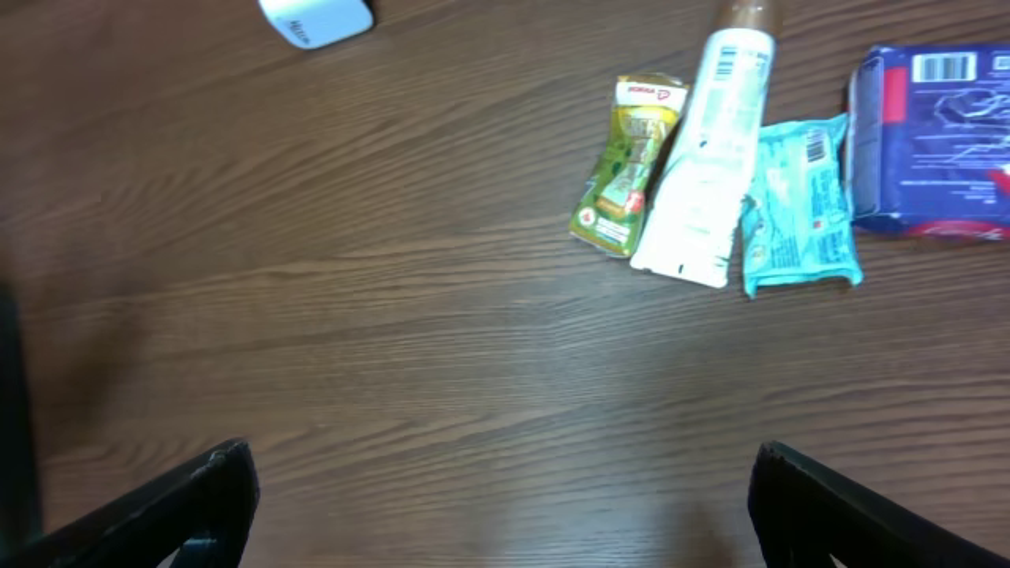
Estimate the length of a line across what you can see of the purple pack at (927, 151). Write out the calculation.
Actual size ≈ 12.1 cm
Edge pixels: (927, 46), (927, 234)
Apparent size = 234 - 46 = 188 px
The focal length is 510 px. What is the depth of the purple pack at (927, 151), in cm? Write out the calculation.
Distance from the camera = focal length * actual size / apparent size = 510 * 12.1 / 188 = 32.8 cm
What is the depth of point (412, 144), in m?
0.48
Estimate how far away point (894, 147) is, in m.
0.33
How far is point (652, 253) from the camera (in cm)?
39.7
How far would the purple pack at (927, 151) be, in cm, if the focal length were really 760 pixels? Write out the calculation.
Distance from the camera = focal length * actual size / apparent size = 760 * 12.1 / 188 = 48.9 cm
